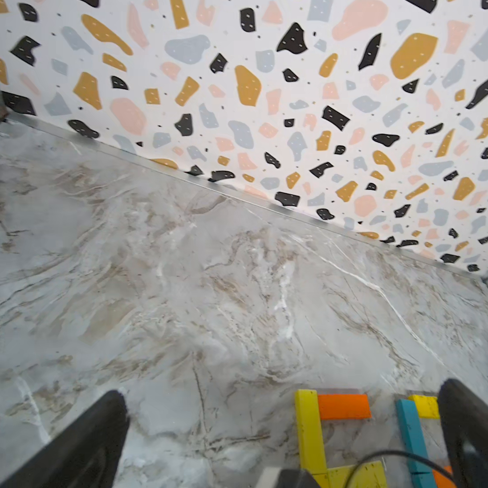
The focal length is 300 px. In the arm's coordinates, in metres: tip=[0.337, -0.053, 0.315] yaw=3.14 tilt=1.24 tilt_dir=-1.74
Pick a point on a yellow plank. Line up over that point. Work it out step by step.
Yellow plank: pixel (308, 432)
Where the gripper would land: (141, 484)
Error right in the image ≈ 0.189 m
Error up in the image ≈ 0.053 m
Image right, in the arm's axes = (cos(yaw), sin(yaw)) = (cos(3.14), sin(3.14)) = (-1.000, 0.002)
Image up, in the arm's axes = (-sin(yaw), cos(yaw)) = (-0.002, -1.000)
Move = error right × image right + error up × image up = 0.189 × (-1.000, 0.002) + 0.053 × (-0.002, -1.000) = (-0.189, -0.053) m
Target = tip + move = (0.337, -0.053) + (-0.189, -0.053) = (0.148, -0.106) m
Distance to move = √((-0.189)² + (-0.053)²) = 0.196 m
Lined up already (within 0.02 m)? 0.196 ≥ 0.02, so no
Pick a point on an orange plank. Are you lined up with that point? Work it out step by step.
Orange plank: pixel (344, 408)
Where the gripper would land: (141, 484)
Error right in the image ≈ 0.250 m
Error up in the image ≈ 0.085 m
Image right, in the arm's axes = (cos(yaw), sin(yaw)) = (cos(3.14), sin(3.14)) = (-1.000, 0.002)
Image up, in the arm's axes = (-sin(yaw), cos(yaw)) = (-0.002, -1.000)
Move = error right × image right + error up × image up = 0.250 × (-1.000, 0.002) + 0.085 × (-0.002, -1.000) = (-0.250, -0.085) m
Target = tip + move = (0.337, -0.053) + (-0.250, -0.085) = (0.087, -0.138) m
Distance to move = √((-0.250)² + (-0.085)²) = 0.264 m
Lined up (within 0.02 m)? 0.264 ≥ 0.02, so no
